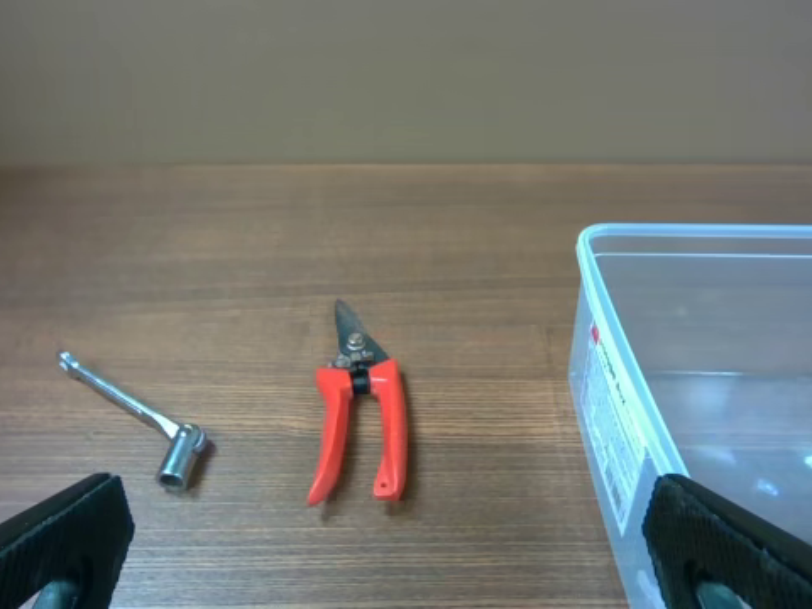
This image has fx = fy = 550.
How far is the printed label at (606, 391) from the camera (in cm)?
23.8
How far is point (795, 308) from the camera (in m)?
0.303
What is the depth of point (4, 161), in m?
0.649
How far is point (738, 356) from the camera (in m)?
0.325
